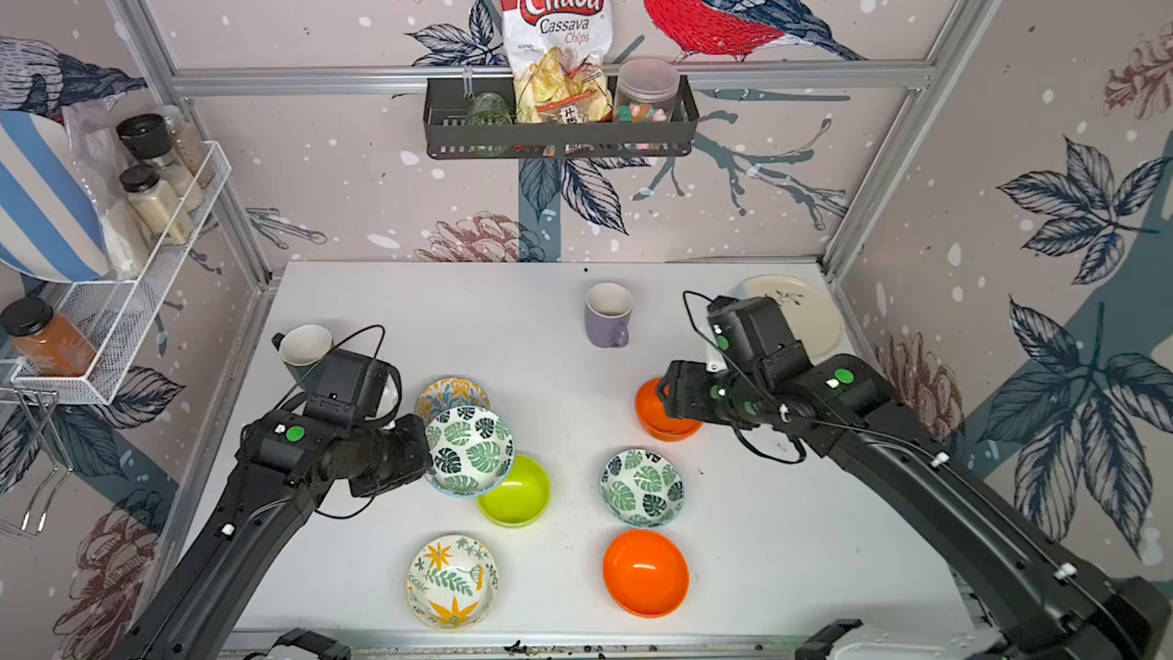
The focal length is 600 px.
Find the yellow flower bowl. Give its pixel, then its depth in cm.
(453, 582), 82.9 cm
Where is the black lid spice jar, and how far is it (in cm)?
(178, 151), 84.7 cm
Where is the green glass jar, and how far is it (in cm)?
(488, 110), 95.0 cm
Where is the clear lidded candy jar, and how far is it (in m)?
(648, 87), 0.830 m
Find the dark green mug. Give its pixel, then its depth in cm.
(307, 350), 101.6 cm
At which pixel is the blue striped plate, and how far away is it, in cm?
(18, 184), 67.9 cm
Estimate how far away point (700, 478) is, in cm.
94.5
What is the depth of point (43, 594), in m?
0.727
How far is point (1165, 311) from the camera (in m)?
0.625
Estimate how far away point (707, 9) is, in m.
0.904
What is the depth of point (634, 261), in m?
1.266
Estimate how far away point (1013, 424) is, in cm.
83.1
